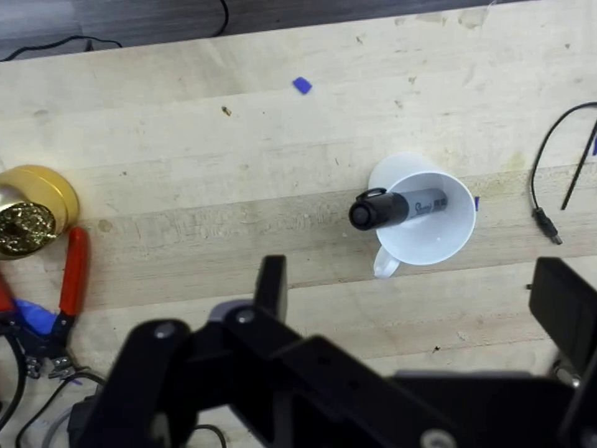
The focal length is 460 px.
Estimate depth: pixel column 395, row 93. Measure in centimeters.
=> 37.2
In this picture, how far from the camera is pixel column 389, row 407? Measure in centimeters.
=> 7.6
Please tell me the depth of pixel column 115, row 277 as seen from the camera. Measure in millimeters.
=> 441
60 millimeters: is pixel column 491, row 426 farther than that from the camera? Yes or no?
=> yes
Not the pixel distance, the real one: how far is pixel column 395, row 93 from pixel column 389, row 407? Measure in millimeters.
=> 333
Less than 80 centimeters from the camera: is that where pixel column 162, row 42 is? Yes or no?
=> no
